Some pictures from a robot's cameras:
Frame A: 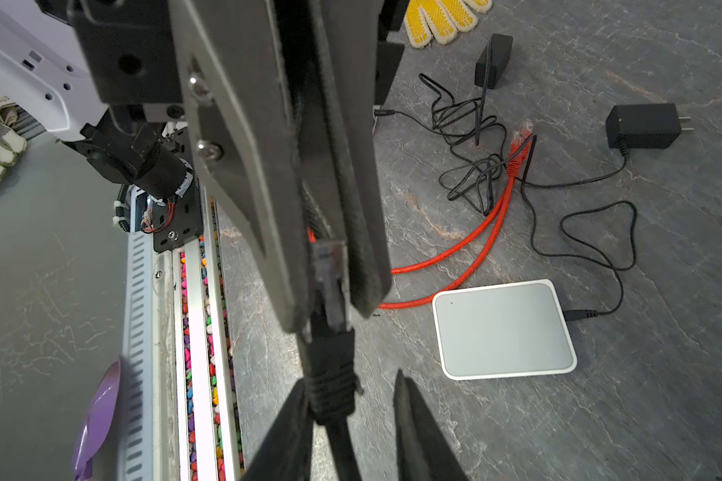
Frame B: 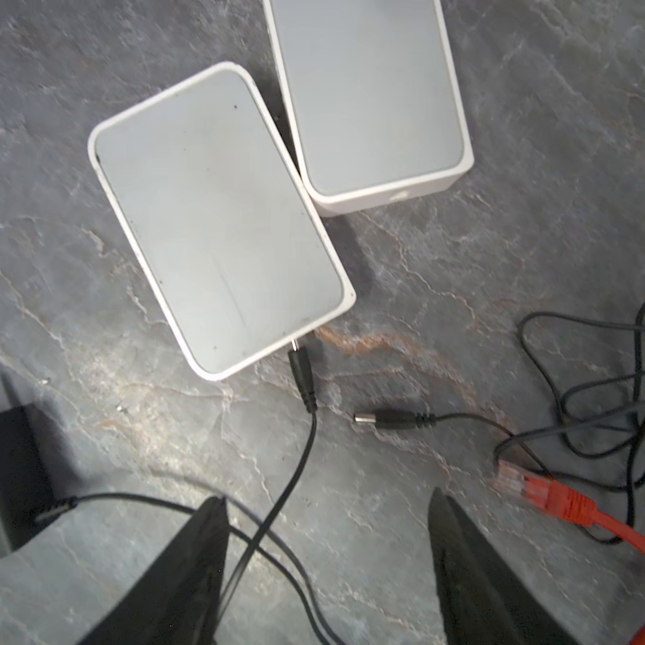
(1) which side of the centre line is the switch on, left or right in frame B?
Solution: left
